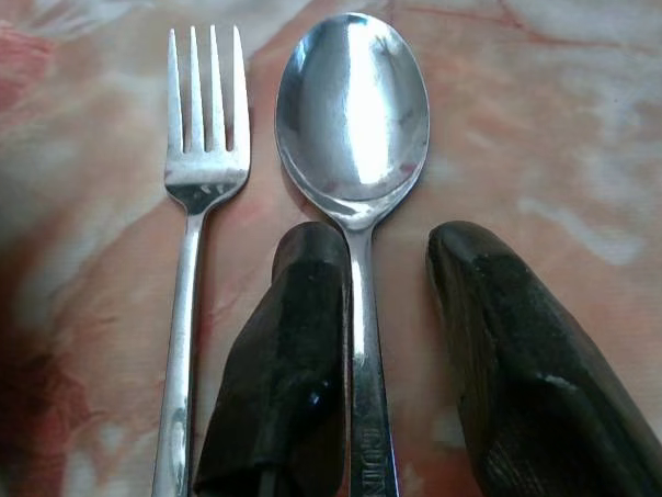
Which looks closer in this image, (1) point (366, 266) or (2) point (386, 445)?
(2) point (386, 445)

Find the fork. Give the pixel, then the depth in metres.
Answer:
(198,204), 0.113 metres

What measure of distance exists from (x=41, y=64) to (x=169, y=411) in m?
0.129

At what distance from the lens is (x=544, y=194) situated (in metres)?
0.120

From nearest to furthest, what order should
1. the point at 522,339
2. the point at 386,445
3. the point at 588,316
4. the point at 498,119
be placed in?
the point at 522,339, the point at 386,445, the point at 588,316, the point at 498,119

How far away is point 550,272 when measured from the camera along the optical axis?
11.0 centimetres

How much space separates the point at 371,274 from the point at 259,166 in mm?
44

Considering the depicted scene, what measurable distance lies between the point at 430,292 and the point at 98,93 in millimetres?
119

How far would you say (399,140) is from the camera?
121 millimetres

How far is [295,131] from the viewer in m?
0.123

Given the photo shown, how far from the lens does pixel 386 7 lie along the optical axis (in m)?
0.155

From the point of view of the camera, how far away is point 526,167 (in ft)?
0.408

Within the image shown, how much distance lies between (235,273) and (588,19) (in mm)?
150

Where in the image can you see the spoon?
(353, 116)

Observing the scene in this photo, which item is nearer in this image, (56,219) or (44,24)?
(56,219)

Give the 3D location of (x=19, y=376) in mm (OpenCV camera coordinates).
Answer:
(-69, 28, 97)

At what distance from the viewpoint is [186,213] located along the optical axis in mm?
111

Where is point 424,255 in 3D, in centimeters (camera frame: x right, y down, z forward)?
(2.3, 0.2, 11.2)

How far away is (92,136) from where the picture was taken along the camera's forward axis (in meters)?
0.131
